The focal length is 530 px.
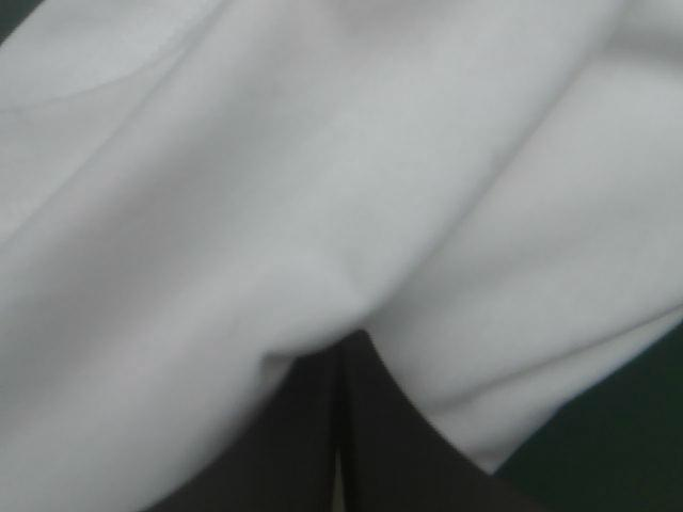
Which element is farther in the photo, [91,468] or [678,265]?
[678,265]

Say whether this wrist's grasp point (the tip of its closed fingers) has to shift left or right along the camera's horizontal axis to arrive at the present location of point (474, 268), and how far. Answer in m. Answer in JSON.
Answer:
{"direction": "right", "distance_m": 0.030}

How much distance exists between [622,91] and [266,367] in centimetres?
10.2

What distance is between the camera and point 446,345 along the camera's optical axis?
0.120 metres

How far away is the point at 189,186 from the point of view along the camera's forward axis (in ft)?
0.339

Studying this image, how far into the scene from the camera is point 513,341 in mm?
121

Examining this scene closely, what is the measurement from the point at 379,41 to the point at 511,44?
28mm

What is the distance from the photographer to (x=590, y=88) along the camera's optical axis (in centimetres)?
12.4

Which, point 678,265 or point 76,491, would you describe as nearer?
point 76,491

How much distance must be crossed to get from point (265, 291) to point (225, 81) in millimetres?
42

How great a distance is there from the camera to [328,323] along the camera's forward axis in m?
0.107

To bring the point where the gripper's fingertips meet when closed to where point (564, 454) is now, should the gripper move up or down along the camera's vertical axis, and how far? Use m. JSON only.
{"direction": "down", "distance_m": 0.026}

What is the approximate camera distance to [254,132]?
105mm

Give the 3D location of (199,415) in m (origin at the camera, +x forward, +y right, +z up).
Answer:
(0.104, -0.027, -0.037)

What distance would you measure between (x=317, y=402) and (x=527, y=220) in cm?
6.6

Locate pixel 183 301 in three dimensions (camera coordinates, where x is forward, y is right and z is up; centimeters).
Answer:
(10.5, -3.0, -1.4)

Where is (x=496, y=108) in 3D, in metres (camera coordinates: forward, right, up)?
(0.112, 0.034, 0.026)

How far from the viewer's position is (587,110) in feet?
0.407

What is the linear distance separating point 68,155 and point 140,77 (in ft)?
0.068

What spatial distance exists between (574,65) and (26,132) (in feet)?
0.374

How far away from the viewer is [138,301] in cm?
10.4

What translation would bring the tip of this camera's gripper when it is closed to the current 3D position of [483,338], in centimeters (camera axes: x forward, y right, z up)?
(0.1, 3.2, 0.7)

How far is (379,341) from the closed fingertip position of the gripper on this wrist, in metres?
0.010

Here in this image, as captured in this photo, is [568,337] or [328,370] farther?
[568,337]

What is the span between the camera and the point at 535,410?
0.127m
